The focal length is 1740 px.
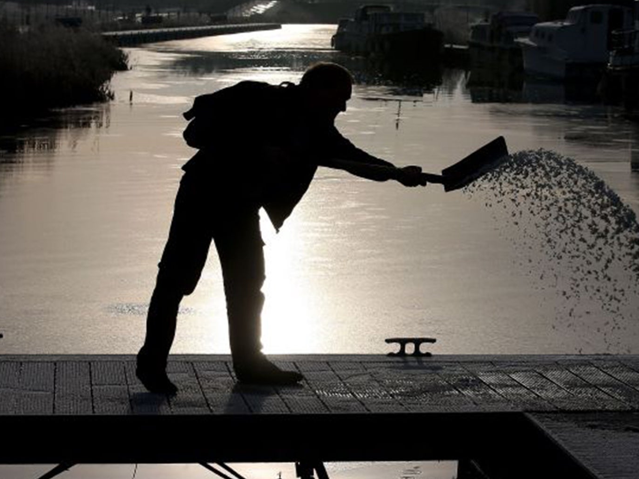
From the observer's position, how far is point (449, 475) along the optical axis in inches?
375

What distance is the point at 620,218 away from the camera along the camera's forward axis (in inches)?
445

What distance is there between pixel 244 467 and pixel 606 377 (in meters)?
2.12

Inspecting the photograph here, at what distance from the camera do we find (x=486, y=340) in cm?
1292

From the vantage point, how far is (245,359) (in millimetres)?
8280

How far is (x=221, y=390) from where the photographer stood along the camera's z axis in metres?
8.23

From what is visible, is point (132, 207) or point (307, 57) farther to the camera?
point (307, 57)

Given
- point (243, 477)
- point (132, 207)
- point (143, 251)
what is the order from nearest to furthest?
point (243, 477), point (143, 251), point (132, 207)

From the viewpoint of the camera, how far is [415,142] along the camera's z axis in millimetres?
30088

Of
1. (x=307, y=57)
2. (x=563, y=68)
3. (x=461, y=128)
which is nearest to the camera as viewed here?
(x=461, y=128)

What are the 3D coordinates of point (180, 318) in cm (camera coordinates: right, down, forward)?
(-110, 62, 1378)

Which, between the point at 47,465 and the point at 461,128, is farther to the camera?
the point at 461,128

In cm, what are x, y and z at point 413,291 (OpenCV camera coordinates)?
(81, 45, 1508)

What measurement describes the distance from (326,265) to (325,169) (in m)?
9.98

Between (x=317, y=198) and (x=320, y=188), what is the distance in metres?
1.35

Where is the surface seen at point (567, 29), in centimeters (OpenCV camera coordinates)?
(824, -697, 5768)

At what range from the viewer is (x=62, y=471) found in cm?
864

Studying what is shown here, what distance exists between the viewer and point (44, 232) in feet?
61.6

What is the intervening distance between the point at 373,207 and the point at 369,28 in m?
58.8

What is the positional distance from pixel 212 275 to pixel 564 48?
42.4 meters

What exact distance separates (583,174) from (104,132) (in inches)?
831

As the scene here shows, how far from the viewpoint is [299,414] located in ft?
25.4

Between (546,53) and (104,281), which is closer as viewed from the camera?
(104,281)
